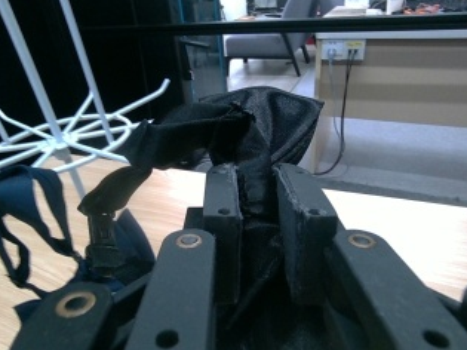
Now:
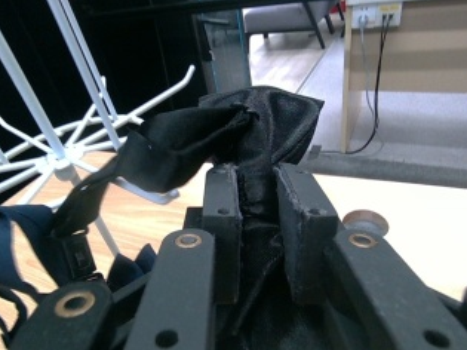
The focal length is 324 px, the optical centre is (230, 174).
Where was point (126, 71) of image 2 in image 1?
[108, 84]
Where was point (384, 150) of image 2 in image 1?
[349, 173]
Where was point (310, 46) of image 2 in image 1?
[287, 73]
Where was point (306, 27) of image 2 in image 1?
[283, 55]
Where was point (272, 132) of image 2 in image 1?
moved
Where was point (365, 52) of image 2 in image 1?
[333, 82]
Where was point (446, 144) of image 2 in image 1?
[405, 170]
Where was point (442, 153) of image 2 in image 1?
[401, 178]
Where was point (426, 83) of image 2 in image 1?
[386, 113]
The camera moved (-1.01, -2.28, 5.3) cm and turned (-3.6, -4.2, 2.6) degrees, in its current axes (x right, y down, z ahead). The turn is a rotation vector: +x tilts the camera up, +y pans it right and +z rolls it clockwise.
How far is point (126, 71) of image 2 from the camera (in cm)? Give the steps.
Same point in image 1: (108, 84)
Lens distortion: small
With the camera's turn undone = (108, 84) rotated by (3.6, 4.2, -2.6) degrees = (128, 69)
Shift in x = 128 − 126 = 2 px, too small to triangulate
Estimated depth ≈ 135.9 cm
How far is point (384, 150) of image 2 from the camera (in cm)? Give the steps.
Same point in image 1: (349, 173)
Lens distortion: small
With the camera's turn undone = (349, 173) rotated by (3.6, 4.2, -2.6) degrees = (376, 146)
Shift in x = 376 − 384 = -8 px, too small to triangulate
Estimated depth ≈ 151.8 cm
